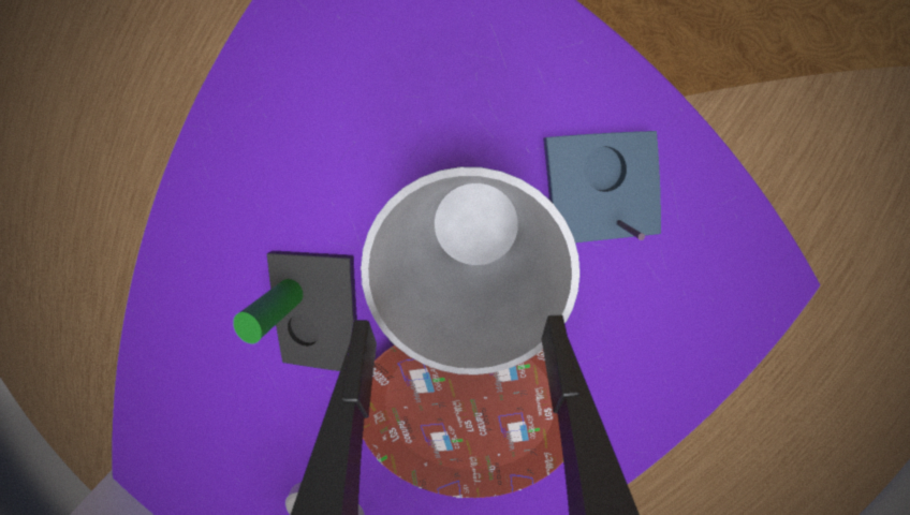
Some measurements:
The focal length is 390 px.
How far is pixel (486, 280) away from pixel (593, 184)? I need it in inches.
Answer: 4in
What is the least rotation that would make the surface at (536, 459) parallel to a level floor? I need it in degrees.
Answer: 45°
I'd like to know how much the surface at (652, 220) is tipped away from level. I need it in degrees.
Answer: 0°
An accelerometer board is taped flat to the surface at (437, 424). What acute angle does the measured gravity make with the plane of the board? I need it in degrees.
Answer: 90°
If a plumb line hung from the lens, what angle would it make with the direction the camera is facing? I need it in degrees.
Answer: 17°
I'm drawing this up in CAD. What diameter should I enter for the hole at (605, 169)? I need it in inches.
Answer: 1in
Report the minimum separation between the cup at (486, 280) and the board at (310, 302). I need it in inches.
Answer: 2in
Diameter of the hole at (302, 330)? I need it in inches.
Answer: 1in
